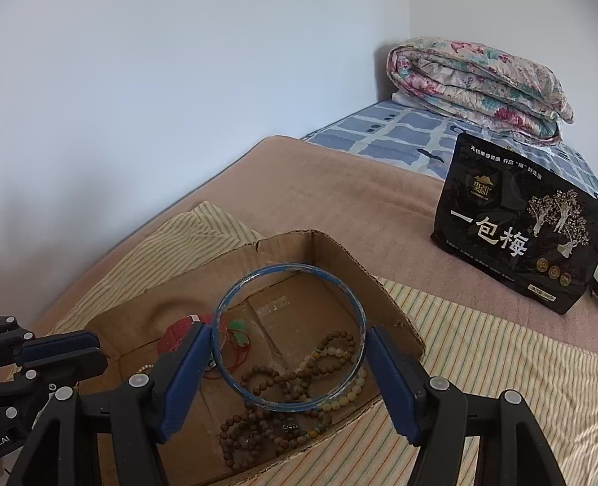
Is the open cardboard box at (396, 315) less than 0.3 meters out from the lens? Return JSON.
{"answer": true}
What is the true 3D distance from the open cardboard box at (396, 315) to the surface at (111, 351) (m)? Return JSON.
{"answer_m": 0.271}
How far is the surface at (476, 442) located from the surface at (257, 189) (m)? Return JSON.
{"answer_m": 0.455}
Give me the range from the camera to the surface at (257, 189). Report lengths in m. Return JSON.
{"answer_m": 0.453}
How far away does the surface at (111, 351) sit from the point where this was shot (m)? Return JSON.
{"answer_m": 0.217}
